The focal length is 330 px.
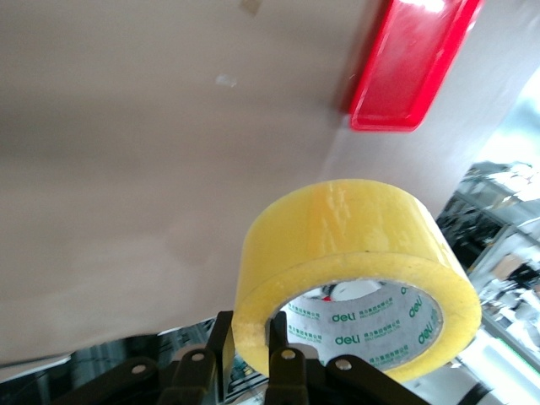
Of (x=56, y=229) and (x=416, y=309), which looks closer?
(x=416, y=309)

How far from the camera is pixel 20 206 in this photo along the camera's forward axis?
464 mm

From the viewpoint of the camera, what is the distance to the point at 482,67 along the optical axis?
880 mm

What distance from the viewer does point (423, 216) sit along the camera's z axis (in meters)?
0.144

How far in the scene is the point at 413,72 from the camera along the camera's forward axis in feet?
2.433

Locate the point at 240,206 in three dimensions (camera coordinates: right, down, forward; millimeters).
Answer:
(-70, 0, 704)

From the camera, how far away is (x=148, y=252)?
0.643 meters

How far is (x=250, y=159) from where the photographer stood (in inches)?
25.29

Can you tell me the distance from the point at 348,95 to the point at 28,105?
0.550 meters

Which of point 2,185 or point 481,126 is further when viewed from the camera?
point 481,126

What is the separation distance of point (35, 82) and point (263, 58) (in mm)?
318

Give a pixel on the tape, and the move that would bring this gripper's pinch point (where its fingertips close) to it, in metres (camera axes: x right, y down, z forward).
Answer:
[354, 236], offset (0.041, -0.051, -0.042)

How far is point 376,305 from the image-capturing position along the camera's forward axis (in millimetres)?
195

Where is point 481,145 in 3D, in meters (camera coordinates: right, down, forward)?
(0.763, -0.222, 1.185)

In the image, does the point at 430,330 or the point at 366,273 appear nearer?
the point at 366,273

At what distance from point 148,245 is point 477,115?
104.1cm

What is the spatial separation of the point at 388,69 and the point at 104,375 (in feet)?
2.441

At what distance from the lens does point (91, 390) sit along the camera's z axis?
98 mm
